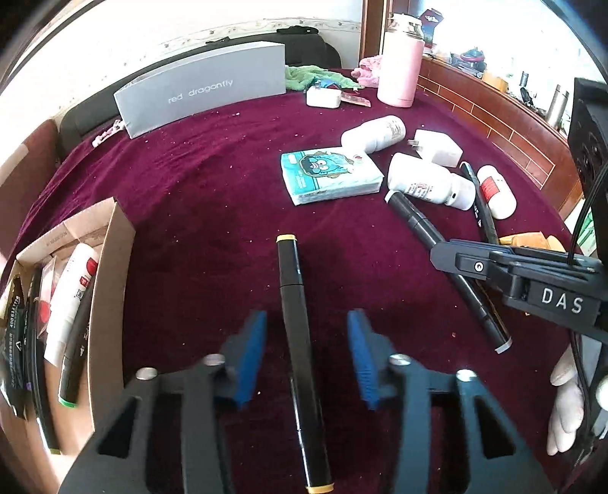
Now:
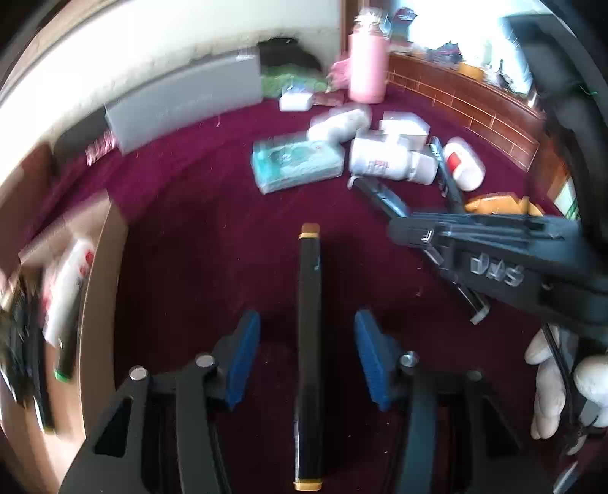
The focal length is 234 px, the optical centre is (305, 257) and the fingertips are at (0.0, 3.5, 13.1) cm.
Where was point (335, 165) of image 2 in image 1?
[375, 181]
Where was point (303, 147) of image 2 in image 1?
[338, 155]
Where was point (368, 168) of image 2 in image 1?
[410, 189]
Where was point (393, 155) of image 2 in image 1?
[437, 180]
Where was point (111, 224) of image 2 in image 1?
[116, 228]
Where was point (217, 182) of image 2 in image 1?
[238, 184]
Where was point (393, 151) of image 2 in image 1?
[436, 174]
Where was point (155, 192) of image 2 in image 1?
[166, 187]
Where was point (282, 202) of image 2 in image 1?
[315, 216]
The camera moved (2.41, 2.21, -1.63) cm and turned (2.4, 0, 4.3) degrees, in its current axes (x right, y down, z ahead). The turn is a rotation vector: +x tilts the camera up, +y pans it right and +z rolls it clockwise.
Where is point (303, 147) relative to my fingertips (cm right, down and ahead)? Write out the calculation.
Same point in image 1: (338, 155)
Lens distortion: too large to triangulate
Estimated depth ~ 20.2 cm
Right of the camera ~ -0.2 cm
Down from the camera ~ -10.3 cm
Offset = (right, down, depth) - fingertips = (-0.2, -10.3, 20.2) - (0.0, 3.5, 13.1) = (-0.2, -13.8, 7.1) cm
Is that point where the fingertips would close? no
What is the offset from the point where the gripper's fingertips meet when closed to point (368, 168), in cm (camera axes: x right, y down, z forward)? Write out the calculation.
Same point in image 1: (410, 189)
Lens distortion: too large to triangulate
Estimated depth ~ 18.5 cm
Right of the camera ~ 5.4 cm
Down from the camera ~ -7.6 cm
Offset = (right, down, depth) - fingertips = (5.4, -7.6, 18.5) - (0.0, 3.5, 13.1) = (5.4, -11.1, 5.4) cm
Is that point where the fingertips would close? no
